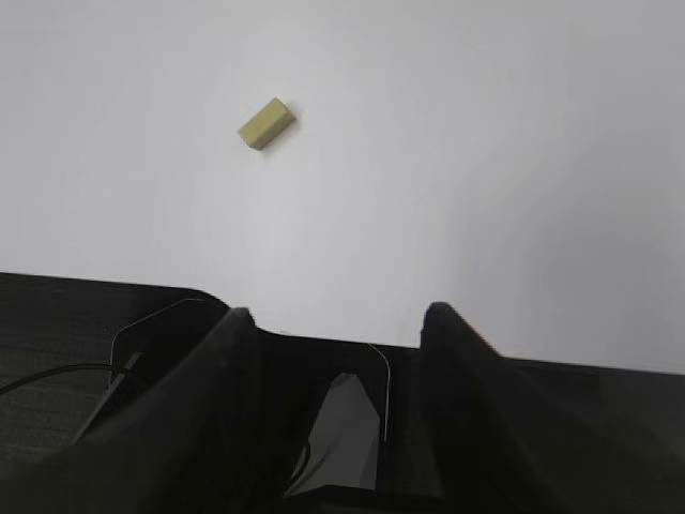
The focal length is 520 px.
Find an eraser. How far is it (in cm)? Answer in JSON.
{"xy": [265, 122], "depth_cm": 30.3}
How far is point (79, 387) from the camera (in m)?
1.027
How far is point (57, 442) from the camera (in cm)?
104.1
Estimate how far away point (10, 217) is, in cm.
34.8
